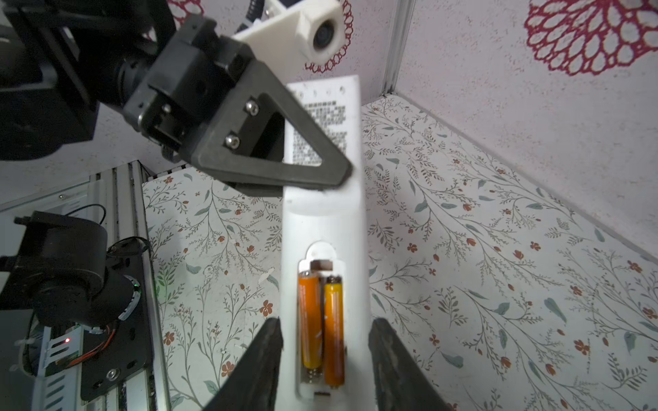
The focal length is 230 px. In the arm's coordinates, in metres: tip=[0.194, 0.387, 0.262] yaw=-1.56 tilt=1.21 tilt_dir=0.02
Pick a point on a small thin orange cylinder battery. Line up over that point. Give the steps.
Small thin orange cylinder battery: at (334, 344)
Where the gripper would land: (325, 345)
Error right in the image ≈ 0.005 m
Error up in the image ≈ 0.000 m
Image right, in the arm's axes = (cos(yaw), sin(yaw)) = (cos(-1.56), sin(-1.56)) = (0.011, -1.000)
Image up, in the arm's axes = (-sin(yaw), cos(yaw)) = (1.000, 0.011)
Move = error right × image right + error up × image up = 0.005 × (0.011, -1.000) + 0.000 × (1.000, 0.011) = (0.000, -0.005) m
New position = tip + move = (0.194, 0.387) + (0.000, -0.005) = (0.194, 0.382) m
Distance to move = √(0.000² + (-0.005)²) = 0.005 m
Lined up before the move (within 0.02 m)? 0.005 < 0.02, so yes
